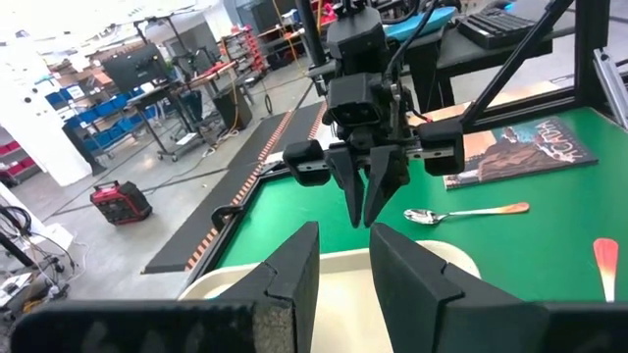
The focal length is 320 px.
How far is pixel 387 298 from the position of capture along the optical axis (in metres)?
0.089

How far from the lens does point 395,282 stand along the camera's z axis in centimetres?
8.1

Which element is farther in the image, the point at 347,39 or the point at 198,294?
the point at 198,294

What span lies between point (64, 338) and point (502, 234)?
2.020ft

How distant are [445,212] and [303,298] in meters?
0.626

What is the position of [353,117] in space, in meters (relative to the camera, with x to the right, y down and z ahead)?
(0.042, -0.072, 0.365)

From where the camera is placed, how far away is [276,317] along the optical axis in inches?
1.68

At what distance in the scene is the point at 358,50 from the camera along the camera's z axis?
0.362 m

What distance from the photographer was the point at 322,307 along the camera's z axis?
51.0 centimetres

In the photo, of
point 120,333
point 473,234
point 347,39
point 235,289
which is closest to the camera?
point 120,333

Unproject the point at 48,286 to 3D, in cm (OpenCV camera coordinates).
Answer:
(-231.8, 92.0, 271.1)

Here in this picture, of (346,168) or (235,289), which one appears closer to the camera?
(235,289)

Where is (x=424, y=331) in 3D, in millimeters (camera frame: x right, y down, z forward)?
(23, 32, 66)

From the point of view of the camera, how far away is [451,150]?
35.5 cm

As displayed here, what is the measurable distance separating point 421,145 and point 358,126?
0.248 ft

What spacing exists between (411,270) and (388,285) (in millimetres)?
18

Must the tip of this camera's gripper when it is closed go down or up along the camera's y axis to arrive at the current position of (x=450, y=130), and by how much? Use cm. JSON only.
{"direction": "up", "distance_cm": 7.3}

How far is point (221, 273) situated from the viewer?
1.984 ft

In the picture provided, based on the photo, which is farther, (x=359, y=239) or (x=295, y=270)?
(x=359, y=239)

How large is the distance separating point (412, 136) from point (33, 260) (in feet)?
12.329

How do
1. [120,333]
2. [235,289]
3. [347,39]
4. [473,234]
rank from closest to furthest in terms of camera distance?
1. [120,333]
2. [235,289]
3. [347,39]
4. [473,234]

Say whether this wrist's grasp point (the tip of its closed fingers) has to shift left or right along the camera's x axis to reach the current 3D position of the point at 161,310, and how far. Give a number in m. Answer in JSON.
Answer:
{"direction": "left", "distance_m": 0.027}

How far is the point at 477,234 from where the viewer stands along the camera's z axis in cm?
55.7

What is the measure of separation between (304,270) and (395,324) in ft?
0.104

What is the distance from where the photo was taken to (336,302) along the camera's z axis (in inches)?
20.08

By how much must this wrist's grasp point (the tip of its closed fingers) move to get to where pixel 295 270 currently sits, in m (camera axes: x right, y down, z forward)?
(-0.015, 0.001, -0.039)

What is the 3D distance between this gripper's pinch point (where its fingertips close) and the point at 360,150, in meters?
0.281
